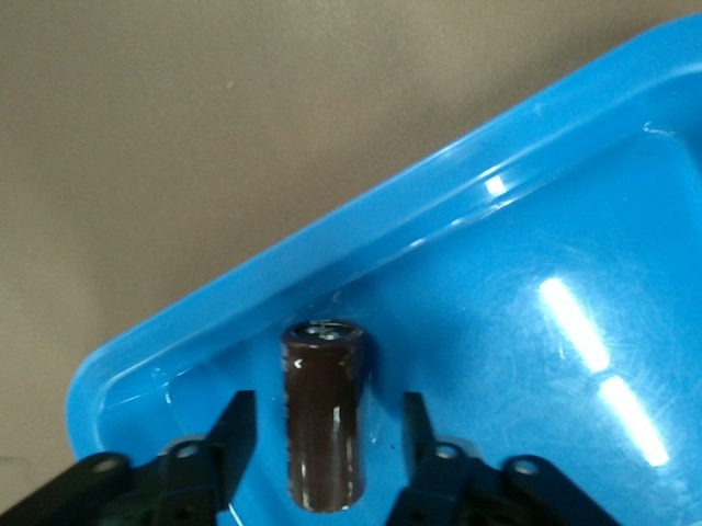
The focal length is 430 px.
Q: How do I get my jaws over to the tray located at (439, 208)? Need all three directions. Use cm. Answer in JSON. Use signs: + is right and down and forward.
A: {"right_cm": 3.5, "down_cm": -8.3, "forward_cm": -3.4}
Q: Tell me how far the end effector's fingertips are from the brown electrolytic capacitor located at (324, 384). Use cm. Answer in JSON.
A: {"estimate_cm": 4.5}
